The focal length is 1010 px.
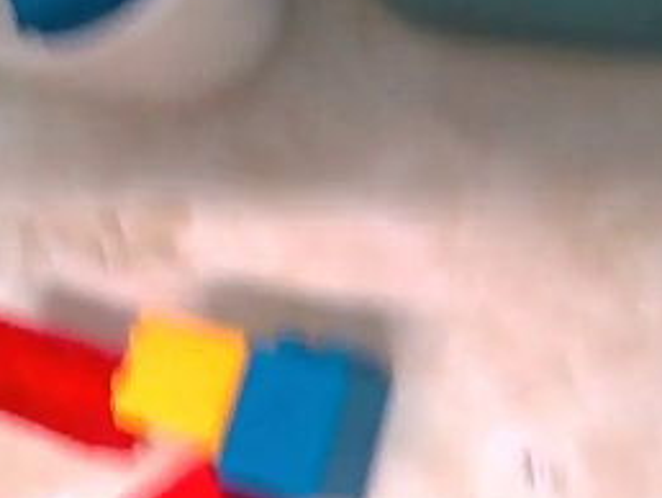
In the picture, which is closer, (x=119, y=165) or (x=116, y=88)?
(x=116, y=88)

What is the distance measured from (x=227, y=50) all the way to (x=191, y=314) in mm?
87

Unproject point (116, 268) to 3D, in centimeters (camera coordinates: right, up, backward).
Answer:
(-7.3, -0.6, -36.0)

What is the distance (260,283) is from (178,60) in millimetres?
76

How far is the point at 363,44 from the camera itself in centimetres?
34.0

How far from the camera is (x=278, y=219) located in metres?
0.335

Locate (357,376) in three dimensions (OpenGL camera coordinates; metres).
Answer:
(0.008, -0.035, -0.280)

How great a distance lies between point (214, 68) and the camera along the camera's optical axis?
13.36 inches

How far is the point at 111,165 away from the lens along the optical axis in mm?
375

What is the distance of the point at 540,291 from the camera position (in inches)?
11.30

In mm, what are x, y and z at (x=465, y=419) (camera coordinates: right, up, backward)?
(39, -48, -287)

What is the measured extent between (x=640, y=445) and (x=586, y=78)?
0.361 feet

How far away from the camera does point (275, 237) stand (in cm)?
33.4

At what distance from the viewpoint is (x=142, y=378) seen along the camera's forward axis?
11.94 inches

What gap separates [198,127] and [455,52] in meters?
0.097

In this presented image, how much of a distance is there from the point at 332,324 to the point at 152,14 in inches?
4.18

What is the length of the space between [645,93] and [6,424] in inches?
9.49

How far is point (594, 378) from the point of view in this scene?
0.273 meters

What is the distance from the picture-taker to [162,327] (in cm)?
30.5
